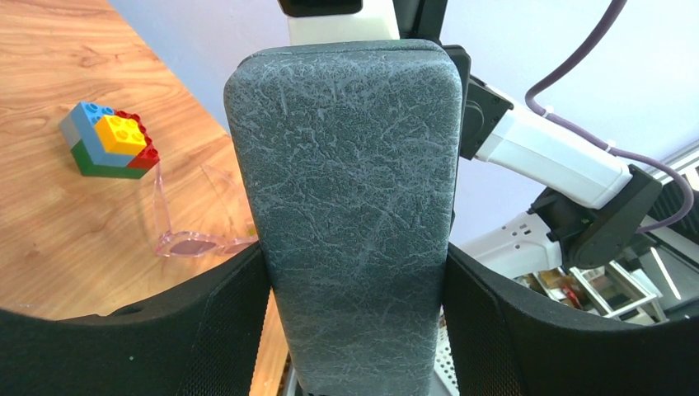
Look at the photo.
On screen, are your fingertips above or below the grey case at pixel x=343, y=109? below
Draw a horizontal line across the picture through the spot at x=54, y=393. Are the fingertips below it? no
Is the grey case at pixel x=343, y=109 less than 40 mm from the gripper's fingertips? no
